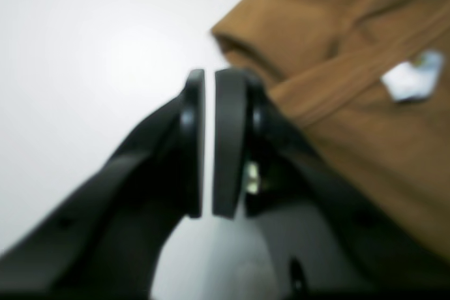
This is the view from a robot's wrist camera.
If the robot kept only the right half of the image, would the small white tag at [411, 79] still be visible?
yes
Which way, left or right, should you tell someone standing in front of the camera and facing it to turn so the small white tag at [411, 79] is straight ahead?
left
